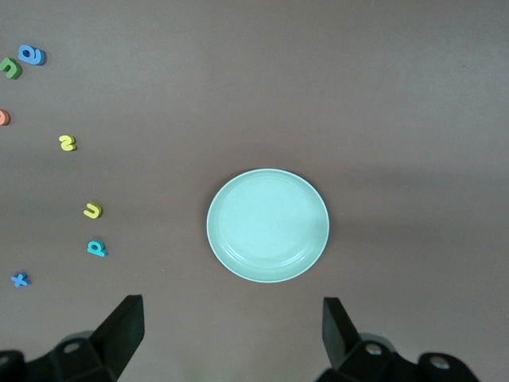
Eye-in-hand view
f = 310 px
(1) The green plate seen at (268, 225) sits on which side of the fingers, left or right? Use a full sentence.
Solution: Aligning the TCP with the green plate seen at (268, 225) requires a shift to the right.
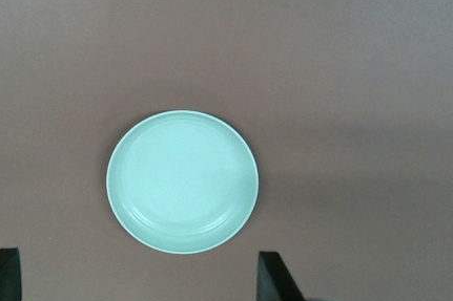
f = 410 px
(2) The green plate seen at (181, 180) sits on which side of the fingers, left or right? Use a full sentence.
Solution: Aligning the TCP with the green plate seen at (181, 180) requires a shift to the right.
